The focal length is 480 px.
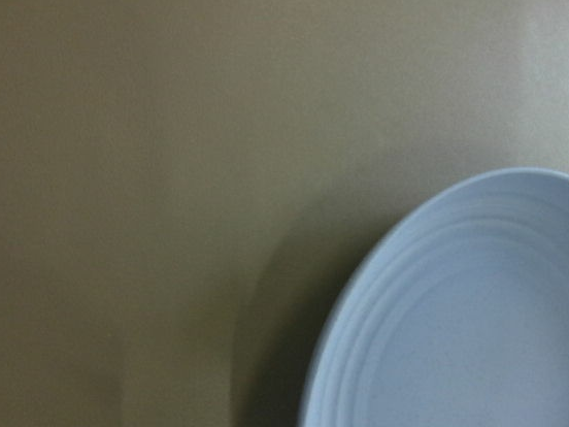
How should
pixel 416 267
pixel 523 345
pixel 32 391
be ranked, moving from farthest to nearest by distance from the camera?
pixel 523 345
pixel 416 267
pixel 32 391

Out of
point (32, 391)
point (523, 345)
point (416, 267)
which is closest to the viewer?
point (32, 391)

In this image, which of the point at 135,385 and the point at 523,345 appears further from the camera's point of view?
the point at 523,345

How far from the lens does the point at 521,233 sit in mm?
225

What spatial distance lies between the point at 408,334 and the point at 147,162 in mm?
128

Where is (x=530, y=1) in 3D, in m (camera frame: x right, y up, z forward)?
(0.126, 0.109, 0.246)

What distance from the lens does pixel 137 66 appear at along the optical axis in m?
0.17

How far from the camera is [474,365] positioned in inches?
8.67

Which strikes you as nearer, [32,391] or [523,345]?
[32,391]

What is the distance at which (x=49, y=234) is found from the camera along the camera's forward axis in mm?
157

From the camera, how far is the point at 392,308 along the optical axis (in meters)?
0.20

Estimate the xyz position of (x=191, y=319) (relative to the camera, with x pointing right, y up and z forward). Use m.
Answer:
(-0.034, -0.038, 0.174)

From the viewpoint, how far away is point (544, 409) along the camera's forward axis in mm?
238

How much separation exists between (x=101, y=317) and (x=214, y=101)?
87 millimetres

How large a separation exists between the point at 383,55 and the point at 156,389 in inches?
6.44

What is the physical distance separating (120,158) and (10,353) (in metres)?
0.07

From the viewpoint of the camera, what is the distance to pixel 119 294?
16.5 cm

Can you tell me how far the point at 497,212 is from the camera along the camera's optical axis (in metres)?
0.21

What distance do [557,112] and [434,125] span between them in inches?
3.23

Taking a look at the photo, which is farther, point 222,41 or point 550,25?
point 550,25

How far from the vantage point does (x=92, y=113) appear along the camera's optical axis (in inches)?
6.43

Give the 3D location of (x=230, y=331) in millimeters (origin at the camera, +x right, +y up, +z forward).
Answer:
(-20, -44, 179)
